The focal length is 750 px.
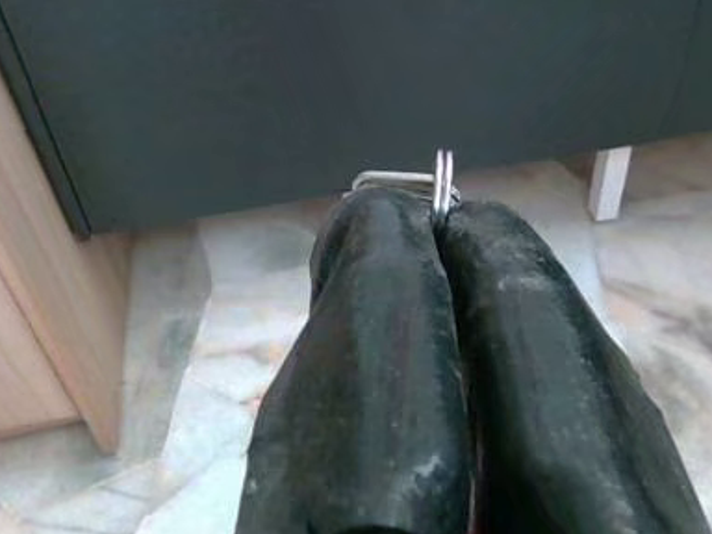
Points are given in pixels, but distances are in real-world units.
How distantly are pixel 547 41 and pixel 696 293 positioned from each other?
468 millimetres

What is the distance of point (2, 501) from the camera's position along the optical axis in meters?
0.932

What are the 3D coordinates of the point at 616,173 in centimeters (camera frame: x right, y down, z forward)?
(39.7, -14.4, 111.2)

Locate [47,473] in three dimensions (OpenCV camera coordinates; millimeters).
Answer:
(-381, 253, 952)

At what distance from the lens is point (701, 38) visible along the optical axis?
87.9 cm

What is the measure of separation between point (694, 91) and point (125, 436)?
85.9 cm

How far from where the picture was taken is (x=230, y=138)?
2.827 ft

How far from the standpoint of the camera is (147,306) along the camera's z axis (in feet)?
3.733

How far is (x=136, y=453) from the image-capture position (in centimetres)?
96.3

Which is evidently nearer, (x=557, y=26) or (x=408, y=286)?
(x=408, y=286)

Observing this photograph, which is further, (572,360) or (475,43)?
(475,43)

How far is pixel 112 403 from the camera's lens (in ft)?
3.172

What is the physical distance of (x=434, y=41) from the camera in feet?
2.718

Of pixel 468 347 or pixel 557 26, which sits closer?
pixel 468 347

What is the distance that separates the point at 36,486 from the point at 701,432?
82.2cm

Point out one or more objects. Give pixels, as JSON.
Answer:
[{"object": "silver key ring", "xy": [440, 177]}]

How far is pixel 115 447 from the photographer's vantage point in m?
0.964

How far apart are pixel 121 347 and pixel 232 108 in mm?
405
